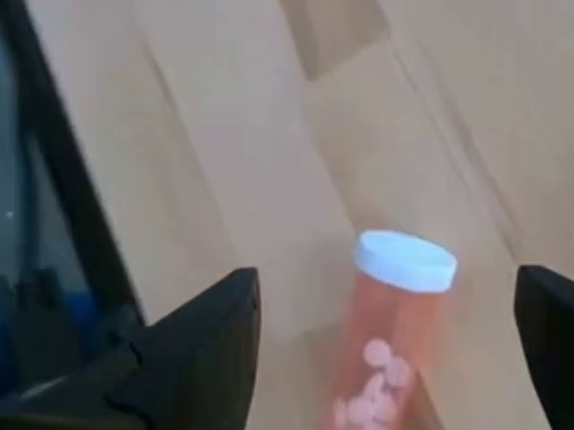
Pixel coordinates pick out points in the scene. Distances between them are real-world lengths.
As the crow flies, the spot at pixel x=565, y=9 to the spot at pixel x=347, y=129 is 6.8 cm.
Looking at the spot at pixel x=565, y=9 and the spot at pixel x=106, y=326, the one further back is the spot at pixel x=106, y=326.
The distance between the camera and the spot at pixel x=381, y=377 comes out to 16.6 cm.
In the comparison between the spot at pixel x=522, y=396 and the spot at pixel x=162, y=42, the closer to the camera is the spot at pixel x=522, y=396.
